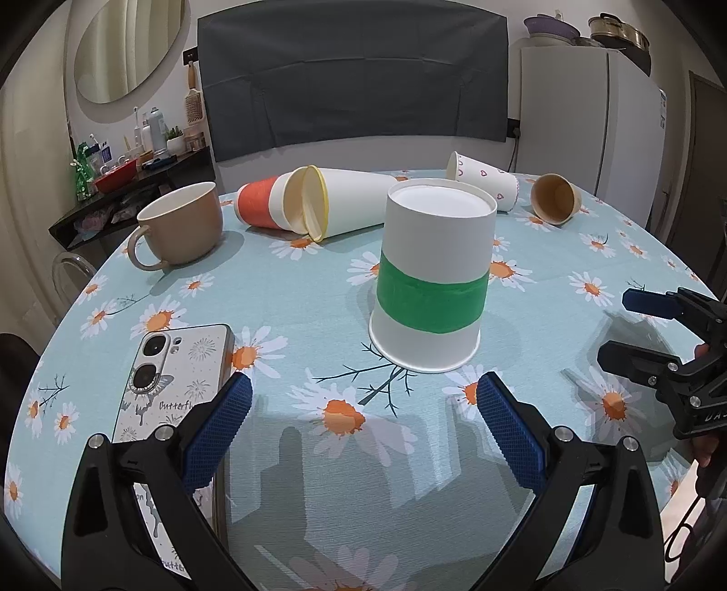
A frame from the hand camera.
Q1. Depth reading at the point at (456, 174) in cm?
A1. ~29.6 centimetres.

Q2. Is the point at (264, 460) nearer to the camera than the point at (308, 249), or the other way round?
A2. The point at (264, 460).

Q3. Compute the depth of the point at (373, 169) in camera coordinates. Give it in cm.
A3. ~95.8 centimetres.

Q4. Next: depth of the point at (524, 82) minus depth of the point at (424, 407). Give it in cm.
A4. ~61.7 centimetres.

